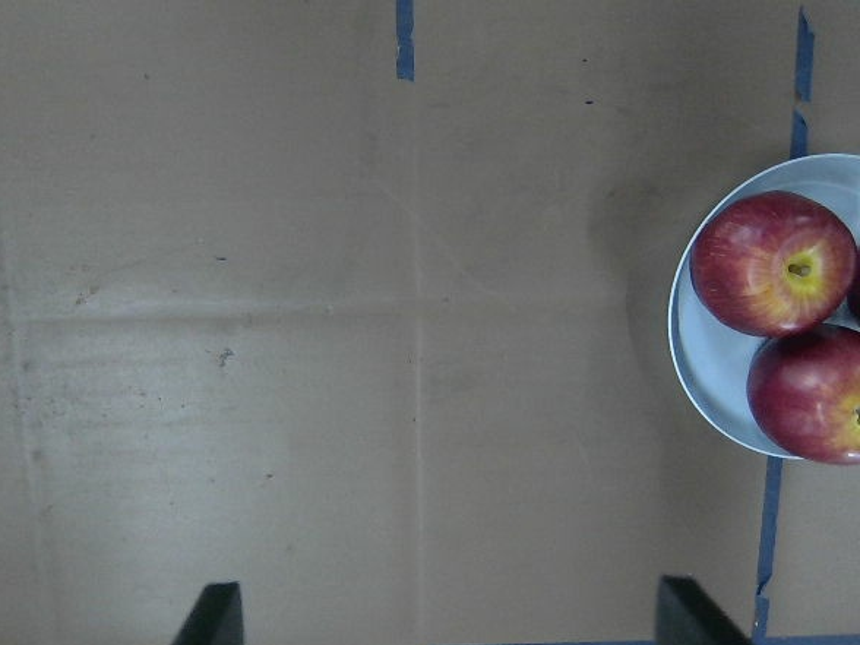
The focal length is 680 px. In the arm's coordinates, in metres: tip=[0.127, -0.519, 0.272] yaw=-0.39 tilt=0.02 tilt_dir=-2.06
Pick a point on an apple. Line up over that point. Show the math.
Apple: pixel (774, 262)
Going straight down, the gripper lands at: (416, 396)
Offset right in the image ≈ 0.183 m
Offset up in the image ≈ 0.079 m
Image right, in the arm's axes = (cos(yaw), sin(yaw)) = (cos(-0.39), sin(-0.39)) = (0.925, -0.380)
Image up, in the arm's axes = (-sin(yaw), cos(yaw)) = (0.380, 0.925)
Move = offset right × image right + offset up × image up = 0.183 × (0.925, -0.380) + 0.079 × (0.380, 0.925) = (0.199, 0.004) m
Goal = tip + move = (0.127, -0.519) + (0.199, 0.004) = (0.326, -0.515) m
Distance to move = √(0.199² + 0.004²) = 0.199 m
Lined up before the move (within 0.02 m)? 0.199 ≥ 0.02, so no
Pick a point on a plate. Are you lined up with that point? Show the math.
Plate: pixel (711, 354)
Going straight down, the gripper lands at: (416, 396)
Offset right in the image ≈ 0.181 m
Offset up in the image ≈ 0.023 m
Image right, in the arm's axes = (cos(yaw), sin(yaw)) = (cos(-0.39), sin(-0.39)) = (0.925, -0.380)
Image up, in the arm's axes = (-sin(yaw), cos(yaw)) = (0.380, 0.925)
Move = offset right × image right + offset up × image up = 0.181 × (0.925, -0.380) + 0.023 × (0.380, 0.925) = (0.176, -0.048) m
Goal = tip + move = (0.127, -0.519) + (0.176, -0.048) = (0.303, -0.567) m
Distance to move = √(0.176² + (-0.048)²) = 0.182 m
Lined up (within 0.02 m)? 0.182 ≥ 0.02, so no
